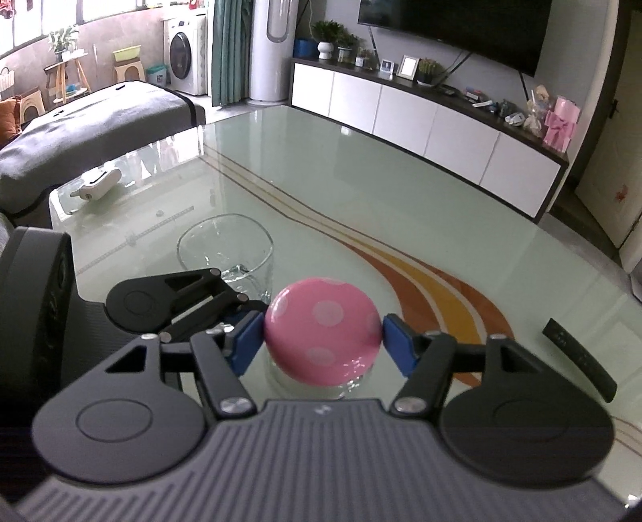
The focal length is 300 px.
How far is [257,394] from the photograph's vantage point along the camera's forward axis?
244 millimetres

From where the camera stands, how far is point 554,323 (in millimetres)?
319

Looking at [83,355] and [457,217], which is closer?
[83,355]

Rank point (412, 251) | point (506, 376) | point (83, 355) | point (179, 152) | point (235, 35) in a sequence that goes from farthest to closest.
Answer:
point (235, 35)
point (179, 152)
point (412, 251)
point (83, 355)
point (506, 376)

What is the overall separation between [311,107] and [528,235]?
2419 mm

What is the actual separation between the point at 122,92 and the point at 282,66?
1828 millimetres

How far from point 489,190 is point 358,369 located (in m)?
2.021

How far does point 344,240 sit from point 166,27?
4.143 m

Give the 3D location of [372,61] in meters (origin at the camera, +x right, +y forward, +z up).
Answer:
(0.460, 2.275, 1.775)

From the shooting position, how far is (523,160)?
148.4cm

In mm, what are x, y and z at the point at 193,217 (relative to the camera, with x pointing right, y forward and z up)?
(-198, 426, 58)

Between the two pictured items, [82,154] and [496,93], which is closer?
[82,154]

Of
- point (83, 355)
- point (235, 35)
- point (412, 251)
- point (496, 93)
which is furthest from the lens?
point (235, 35)

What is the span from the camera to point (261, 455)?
0.043 meters

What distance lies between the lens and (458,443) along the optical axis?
0.043 meters

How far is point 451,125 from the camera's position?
1.710m

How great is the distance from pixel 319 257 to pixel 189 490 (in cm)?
36.5

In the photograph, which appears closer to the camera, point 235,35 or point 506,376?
point 506,376

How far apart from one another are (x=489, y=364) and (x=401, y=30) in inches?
105.92

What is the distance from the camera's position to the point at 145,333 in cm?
14.2

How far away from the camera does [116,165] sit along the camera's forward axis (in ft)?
1.726

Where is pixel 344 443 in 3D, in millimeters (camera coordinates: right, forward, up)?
(4, 47, -35)

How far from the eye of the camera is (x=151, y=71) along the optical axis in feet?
9.209
